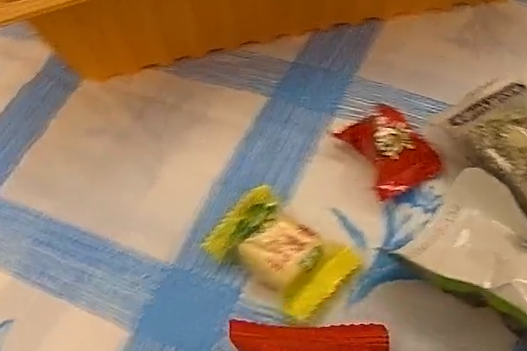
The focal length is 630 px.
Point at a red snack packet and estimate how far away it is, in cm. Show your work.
Location: (404, 159)
Opposite edges: (367, 117), (415, 185)
Span in the image = sqrt((415 - 367)^2 + (185 - 117)^2) = 83 px
True span ≈ 3.1 cm
Distance = focal length * true span / span in the image = 630 * 3.1 / 83 = 23.5 cm
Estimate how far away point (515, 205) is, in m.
0.21
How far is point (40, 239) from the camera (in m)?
0.23
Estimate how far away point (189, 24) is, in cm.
25.3
